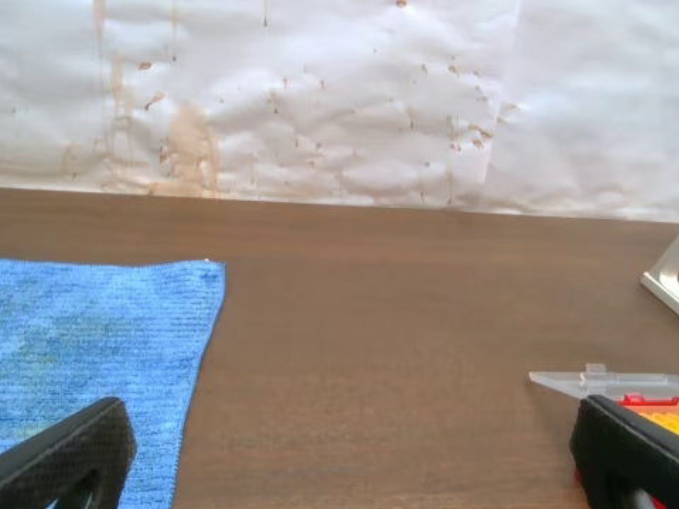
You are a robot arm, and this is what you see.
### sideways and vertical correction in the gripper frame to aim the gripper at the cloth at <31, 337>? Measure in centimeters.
The gripper should go 24.6 centimeters left and 13.4 centimeters down.

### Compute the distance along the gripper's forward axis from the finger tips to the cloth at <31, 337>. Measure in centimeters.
Roughly 19.3 centimeters ahead of the tips.

